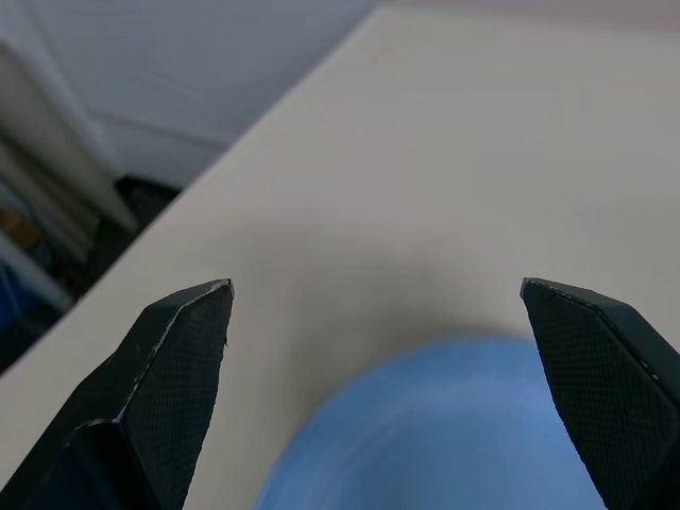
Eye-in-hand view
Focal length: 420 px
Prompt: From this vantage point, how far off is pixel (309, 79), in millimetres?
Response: 354 millimetres.

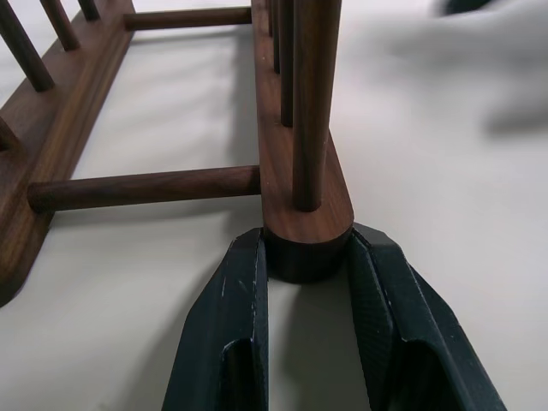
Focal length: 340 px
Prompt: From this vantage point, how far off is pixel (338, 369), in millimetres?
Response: 83 millimetres.

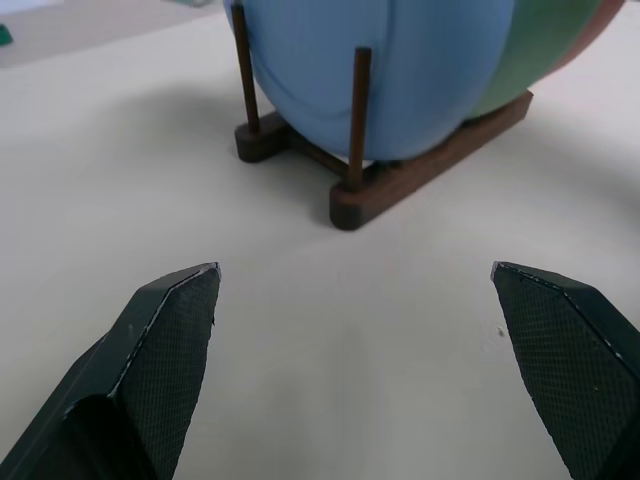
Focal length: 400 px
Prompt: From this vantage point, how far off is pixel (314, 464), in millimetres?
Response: 135 millimetres.

